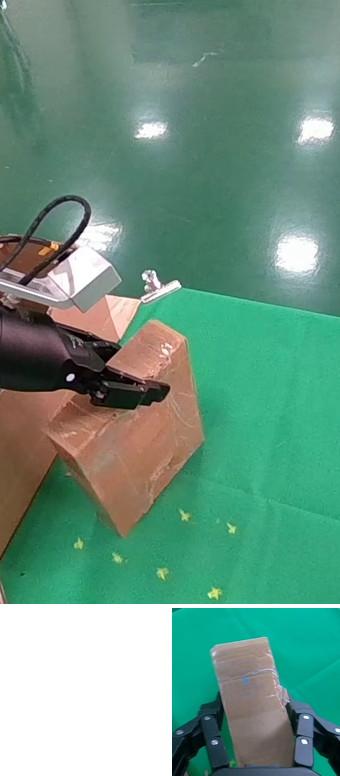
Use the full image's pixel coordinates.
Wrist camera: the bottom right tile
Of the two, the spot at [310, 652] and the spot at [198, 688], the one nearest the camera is the spot at [198, 688].
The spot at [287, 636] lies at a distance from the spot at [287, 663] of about 0.070 m.
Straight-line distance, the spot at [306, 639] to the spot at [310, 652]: 0.033 m.
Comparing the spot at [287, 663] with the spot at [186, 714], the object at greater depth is the spot at [287, 663].
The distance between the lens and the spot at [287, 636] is 0.393 m.
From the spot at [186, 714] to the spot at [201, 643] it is 0.160 m.
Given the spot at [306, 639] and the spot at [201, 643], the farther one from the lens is the spot at [306, 639].
